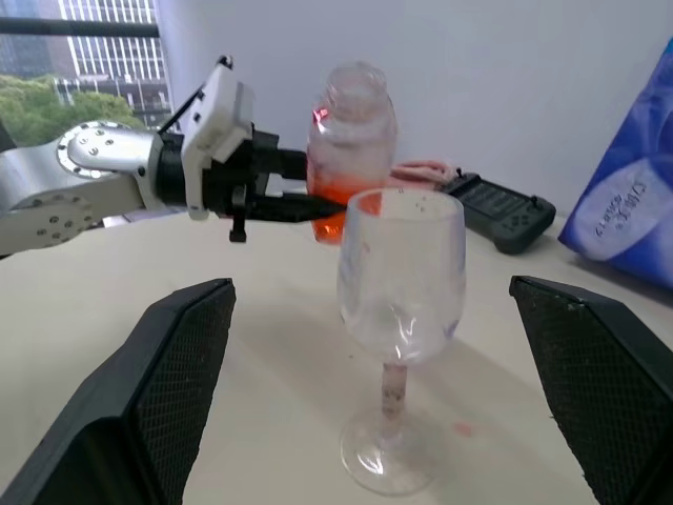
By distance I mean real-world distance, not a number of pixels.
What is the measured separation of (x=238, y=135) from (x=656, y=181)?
43.6cm

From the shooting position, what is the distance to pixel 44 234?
0.29 metres

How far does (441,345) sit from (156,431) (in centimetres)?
19.7

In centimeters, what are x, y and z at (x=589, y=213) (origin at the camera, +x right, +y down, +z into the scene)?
(30.0, -4.7, 47.9)

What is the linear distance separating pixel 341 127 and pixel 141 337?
0.798ft

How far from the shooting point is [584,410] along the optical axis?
74mm

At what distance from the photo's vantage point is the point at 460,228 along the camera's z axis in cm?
21.9

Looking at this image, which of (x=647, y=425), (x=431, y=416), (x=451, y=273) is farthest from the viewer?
(x=431, y=416)

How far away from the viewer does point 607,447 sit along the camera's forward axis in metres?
0.07

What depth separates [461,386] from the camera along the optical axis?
32.2 centimetres

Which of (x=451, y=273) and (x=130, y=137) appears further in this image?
(x=130, y=137)

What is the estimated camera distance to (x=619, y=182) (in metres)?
0.46

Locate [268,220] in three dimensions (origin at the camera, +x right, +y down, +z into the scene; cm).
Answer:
(-5.0, -2.6, 32.9)

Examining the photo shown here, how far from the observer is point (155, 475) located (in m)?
0.06

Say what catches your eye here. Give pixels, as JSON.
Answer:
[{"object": "glass", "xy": [400, 280]}]

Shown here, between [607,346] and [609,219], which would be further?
[609,219]

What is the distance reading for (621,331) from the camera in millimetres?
68

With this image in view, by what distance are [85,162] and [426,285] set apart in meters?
0.25
